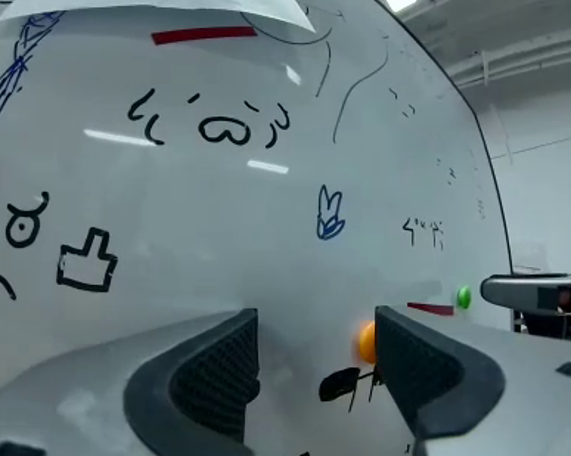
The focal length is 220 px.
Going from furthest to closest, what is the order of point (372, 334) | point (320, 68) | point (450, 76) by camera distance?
1. point (450, 76)
2. point (320, 68)
3. point (372, 334)

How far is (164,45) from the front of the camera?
10.4 cm

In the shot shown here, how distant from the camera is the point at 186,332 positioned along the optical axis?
7.3 centimetres

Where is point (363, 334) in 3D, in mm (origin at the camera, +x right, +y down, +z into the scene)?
(52, 74, 141)

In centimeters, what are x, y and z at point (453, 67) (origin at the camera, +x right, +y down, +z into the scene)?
(147.9, -142.3, 133.5)

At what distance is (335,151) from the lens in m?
0.159

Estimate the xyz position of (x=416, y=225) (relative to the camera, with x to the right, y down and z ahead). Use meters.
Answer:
(0.130, -0.001, 0.199)

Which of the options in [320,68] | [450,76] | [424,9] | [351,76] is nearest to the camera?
[320,68]

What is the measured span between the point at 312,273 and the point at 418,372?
0.259 feet

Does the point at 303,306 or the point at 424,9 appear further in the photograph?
the point at 424,9

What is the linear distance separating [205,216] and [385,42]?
39.2cm

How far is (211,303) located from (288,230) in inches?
2.21

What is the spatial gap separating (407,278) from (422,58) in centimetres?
50.6

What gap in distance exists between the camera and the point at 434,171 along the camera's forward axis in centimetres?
24.7

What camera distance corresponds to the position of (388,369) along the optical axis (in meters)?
0.081

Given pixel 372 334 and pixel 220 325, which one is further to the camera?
pixel 372 334

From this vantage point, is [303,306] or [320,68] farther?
[320,68]

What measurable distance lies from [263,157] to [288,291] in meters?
0.079

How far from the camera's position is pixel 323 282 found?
13.5 cm

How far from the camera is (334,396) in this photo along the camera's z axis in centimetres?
12.4

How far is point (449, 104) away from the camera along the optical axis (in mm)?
380

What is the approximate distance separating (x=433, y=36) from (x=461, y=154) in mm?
2529

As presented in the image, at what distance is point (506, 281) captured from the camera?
153 millimetres
